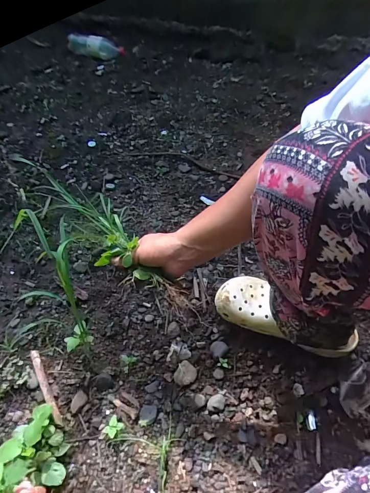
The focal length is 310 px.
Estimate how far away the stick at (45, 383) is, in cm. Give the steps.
Edges: (32, 350), (59, 425)
True size ≈ 14.4 cm
Size in pixels = √((59 − 32)² + (425 − 350)²) = 80 px
Depth = focal length × true size ÷ size in pixels = 310 × 14.4 ÷ 80 = 55.8 cm
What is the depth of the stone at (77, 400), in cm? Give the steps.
Edges: (85, 393), (70, 412)
True size ≈ 4.3 cm
Size in pixels = √((85 − 70)² + (412 − 393)²) = 24 px
Depth = focal length × true size ÷ size in pixels = 310 × 4.3 ÷ 24 = 55.5 cm
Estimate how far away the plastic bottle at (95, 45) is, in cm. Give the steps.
Edges: (67, 40), (124, 53)
True size ≈ 27.2 cm
Size in pixels = √((124 − 67)² + (53 − 40)²) = 58 px
Depth = focal length × true size ÷ size in pixels = 310 × 27.2 ÷ 58 = 145.4 cm
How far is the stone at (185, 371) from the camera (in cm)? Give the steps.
Edges: (185, 360), (185, 386)
True size ≈ 4.8 cm
Size in pixels = 386 − 360 = 26 px
Depth = focal length × true size ÷ size in pixels = 310 × 4.8 ÷ 26 = 57.2 cm
